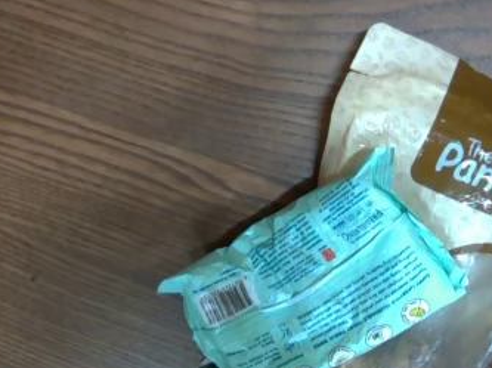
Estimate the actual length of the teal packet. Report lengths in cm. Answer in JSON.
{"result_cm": 11}

